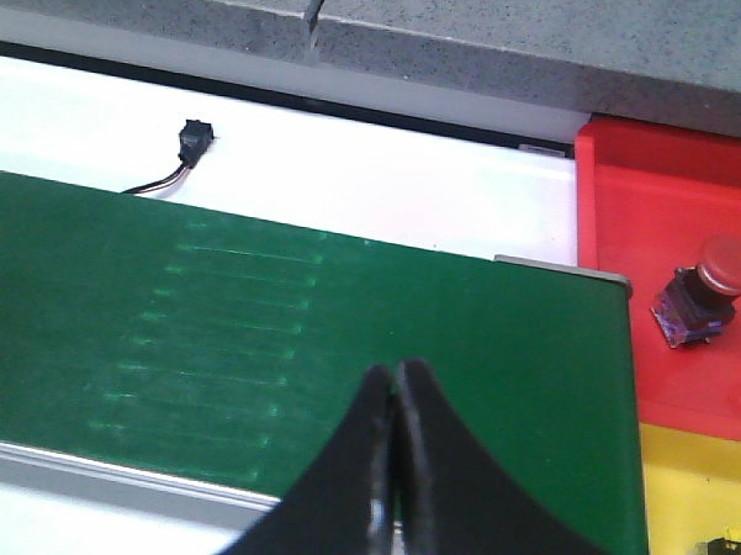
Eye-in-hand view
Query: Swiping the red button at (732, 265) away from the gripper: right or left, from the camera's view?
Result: right
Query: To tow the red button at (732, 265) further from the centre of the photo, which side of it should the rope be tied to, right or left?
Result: right
